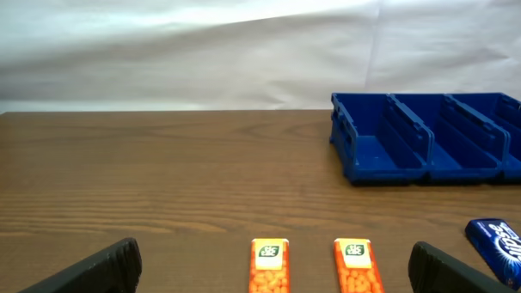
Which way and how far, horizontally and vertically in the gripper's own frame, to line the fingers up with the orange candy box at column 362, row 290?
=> right 7.6 cm and down 14.2 cm
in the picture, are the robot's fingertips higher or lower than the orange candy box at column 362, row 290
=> higher
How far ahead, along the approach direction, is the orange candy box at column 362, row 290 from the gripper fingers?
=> approximately 10.0 cm
